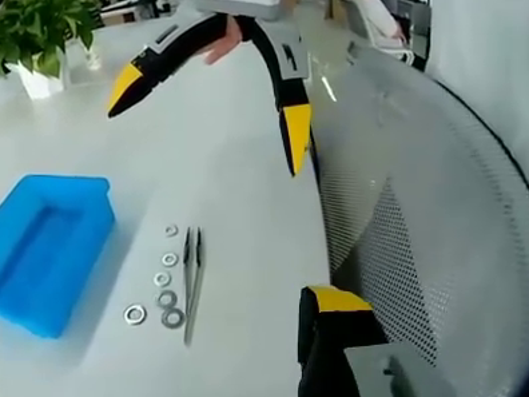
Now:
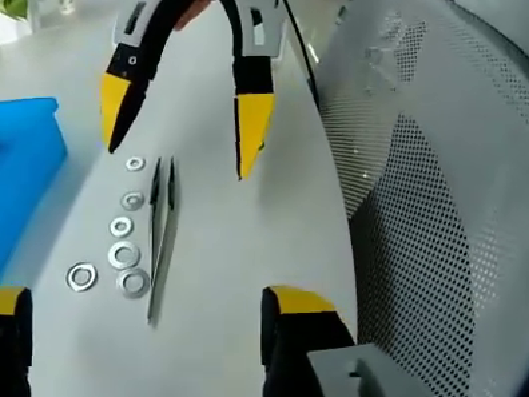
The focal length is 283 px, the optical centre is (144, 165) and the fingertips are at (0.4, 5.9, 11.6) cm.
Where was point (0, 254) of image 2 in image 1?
[70, 301]
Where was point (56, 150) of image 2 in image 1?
[107, 219]
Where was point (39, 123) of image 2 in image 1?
[93, 199]
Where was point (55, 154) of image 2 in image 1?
[106, 222]
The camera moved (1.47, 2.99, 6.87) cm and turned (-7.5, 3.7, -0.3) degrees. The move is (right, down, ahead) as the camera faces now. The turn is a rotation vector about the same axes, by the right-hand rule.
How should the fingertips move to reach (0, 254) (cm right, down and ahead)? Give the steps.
In image 1: (70, 301)
Lens distortion: too large to triangulate
Depth by eye: about 16.5 cm
Right of the camera: about -9.6 cm
Down from the camera: about 5.9 cm
Offset = (right, down, depth) - fingertips = (-9.6, 5.9, 16.5) - (0.4, 5.9, 11.6) = (-10.0, 0.0, 4.9) cm
Is that point where the fingertips would close? no
